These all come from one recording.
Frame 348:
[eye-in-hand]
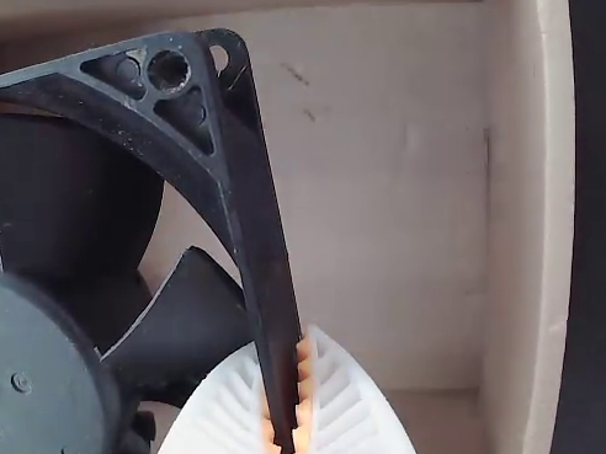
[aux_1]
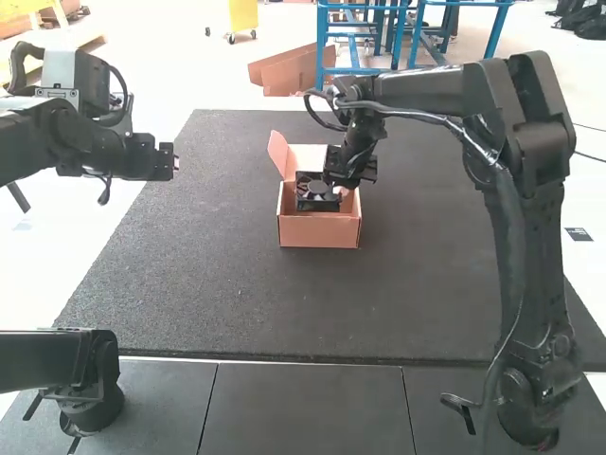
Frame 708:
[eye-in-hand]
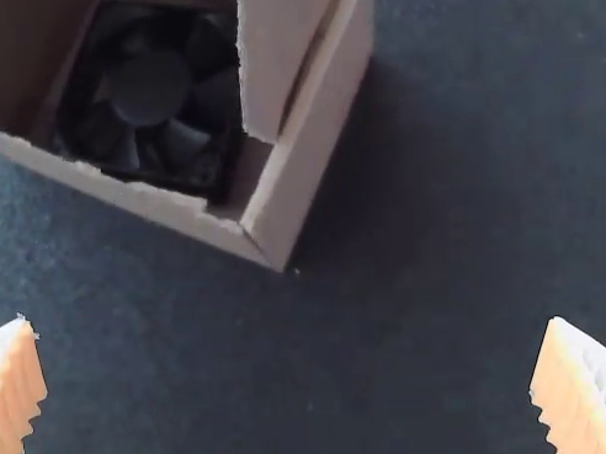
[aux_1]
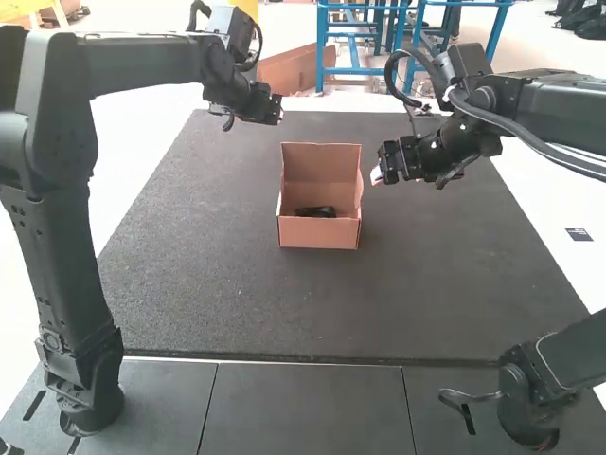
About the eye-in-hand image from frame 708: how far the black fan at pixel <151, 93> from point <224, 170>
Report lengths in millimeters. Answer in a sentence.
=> The actual distance between the black fan at pixel <151, 93> and point <224, 170> is close to 54 mm.
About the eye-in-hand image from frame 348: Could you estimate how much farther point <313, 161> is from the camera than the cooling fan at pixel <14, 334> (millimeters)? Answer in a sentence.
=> Relative to the cooling fan at pixel <14, 334>, point <313, 161> is further back by 89 mm.
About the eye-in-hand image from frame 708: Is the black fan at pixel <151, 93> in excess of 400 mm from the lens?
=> no
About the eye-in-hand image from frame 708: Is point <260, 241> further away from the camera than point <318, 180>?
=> no
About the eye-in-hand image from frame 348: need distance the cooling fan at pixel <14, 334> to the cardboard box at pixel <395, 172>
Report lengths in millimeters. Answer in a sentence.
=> A string stretched from the cooling fan at pixel <14, 334> to the cardboard box at pixel <395, 172> would measure 124 mm.
